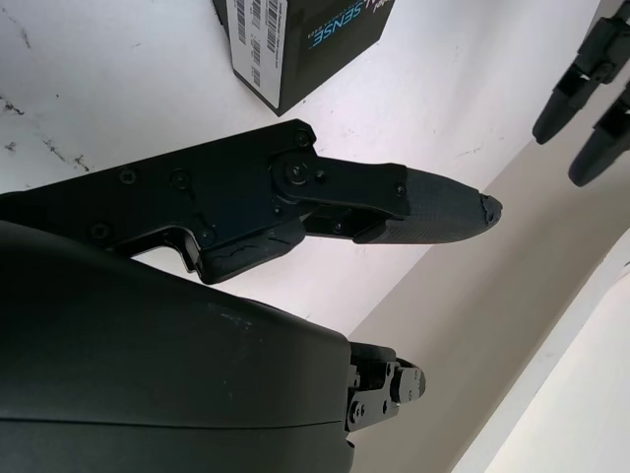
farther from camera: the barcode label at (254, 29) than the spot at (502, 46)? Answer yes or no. No.
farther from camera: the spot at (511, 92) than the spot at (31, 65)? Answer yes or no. Yes.
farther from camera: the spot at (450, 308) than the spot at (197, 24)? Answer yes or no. Yes.
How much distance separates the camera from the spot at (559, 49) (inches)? 29.2
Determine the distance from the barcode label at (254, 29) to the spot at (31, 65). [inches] 3.9
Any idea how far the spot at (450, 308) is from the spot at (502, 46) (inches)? 22.1
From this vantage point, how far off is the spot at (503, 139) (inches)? 32.0
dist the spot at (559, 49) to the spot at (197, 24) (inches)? 31.2
